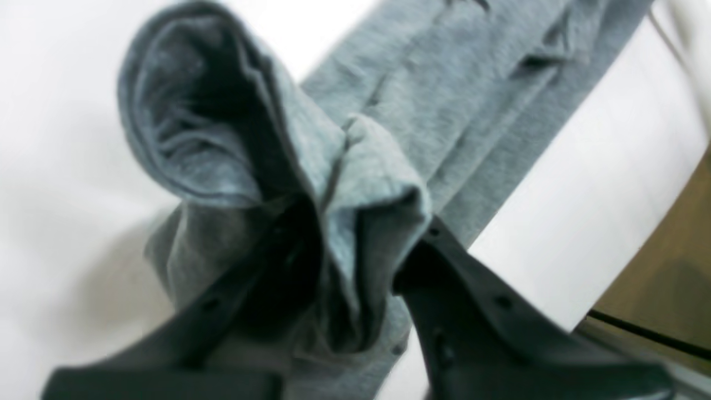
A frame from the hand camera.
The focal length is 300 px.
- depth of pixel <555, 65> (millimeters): 213
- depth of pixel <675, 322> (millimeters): 1303
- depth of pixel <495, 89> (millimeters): 203
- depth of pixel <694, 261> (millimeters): 1307
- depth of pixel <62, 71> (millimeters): 180
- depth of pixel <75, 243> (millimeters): 181
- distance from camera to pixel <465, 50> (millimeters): 195
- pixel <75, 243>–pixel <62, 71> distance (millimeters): 105
